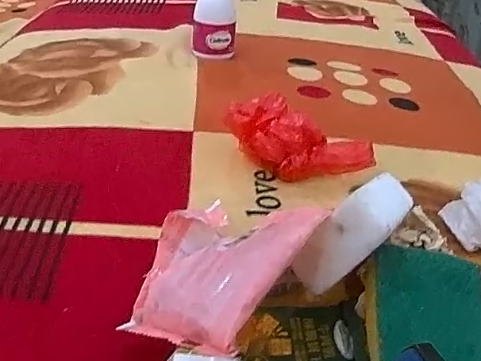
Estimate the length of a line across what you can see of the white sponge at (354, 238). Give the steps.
Physical size ≈ 2.9 cm
Opposite edges: (331, 213), (370, 255)
Size in the image = √((370 - 331)² + (255 - 213)²) = 57 px
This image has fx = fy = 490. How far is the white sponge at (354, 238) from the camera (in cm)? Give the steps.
Distance from the camera = focal length · physical size / size in the image = 490 · 2.9 / 57 = 24.9 cm
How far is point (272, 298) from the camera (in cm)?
27.5
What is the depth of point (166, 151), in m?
0.395
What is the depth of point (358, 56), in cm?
58.2
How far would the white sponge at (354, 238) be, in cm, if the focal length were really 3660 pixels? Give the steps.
Distance from the camera = focal length · physical size / size in the image = 3660 · 2.9 / 57 = 186.2 cm
